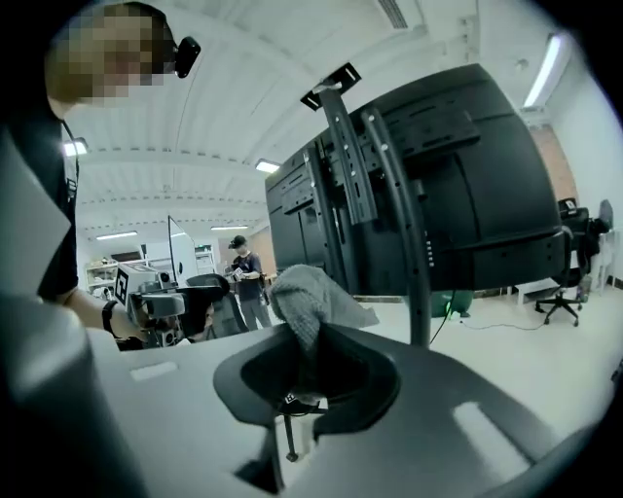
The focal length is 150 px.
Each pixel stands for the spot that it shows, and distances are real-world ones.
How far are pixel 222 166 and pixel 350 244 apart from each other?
252.8cm

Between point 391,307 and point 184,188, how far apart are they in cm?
470.6

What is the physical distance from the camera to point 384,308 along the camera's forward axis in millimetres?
2571

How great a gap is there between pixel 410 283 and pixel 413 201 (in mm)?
173

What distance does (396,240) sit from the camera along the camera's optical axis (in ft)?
1.238

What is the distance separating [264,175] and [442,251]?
9.635ft

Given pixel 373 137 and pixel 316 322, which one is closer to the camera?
pixel 316 322

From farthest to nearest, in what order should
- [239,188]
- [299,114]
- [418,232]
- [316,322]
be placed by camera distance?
[239,188] > [299,114] > [418,232] > [316,322]

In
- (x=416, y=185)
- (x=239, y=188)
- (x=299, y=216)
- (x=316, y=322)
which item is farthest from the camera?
(x=239, y=188)

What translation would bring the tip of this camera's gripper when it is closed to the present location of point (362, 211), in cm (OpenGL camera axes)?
(14.0, 15.5, -27.0)

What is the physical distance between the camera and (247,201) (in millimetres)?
3799

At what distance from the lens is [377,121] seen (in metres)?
0.270

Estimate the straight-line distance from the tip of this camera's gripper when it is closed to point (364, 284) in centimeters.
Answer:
39.4

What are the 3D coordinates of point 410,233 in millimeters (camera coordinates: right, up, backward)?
(199, 32, -268)

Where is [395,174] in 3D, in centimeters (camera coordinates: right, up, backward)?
(17.6, 16.0, -26.9)

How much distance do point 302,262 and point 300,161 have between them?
0.484m

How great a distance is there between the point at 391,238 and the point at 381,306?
2820 mm

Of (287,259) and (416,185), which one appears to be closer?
(416,185)

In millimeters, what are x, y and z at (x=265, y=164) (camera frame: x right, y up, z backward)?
(-662, 1184, -1831)

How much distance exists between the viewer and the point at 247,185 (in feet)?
9.673

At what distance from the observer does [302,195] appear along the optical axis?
1.720ft

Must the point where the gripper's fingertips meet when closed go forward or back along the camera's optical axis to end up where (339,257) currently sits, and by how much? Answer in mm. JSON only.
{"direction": "forward", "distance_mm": 303}

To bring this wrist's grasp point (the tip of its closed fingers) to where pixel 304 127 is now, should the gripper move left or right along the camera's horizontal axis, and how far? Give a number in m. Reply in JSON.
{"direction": "left", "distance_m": 0.115}

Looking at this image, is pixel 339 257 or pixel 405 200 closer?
pixel 405 200

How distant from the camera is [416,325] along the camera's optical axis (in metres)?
0.271

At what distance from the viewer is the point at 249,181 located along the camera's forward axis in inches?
110.15

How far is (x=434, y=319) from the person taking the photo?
159.3cm
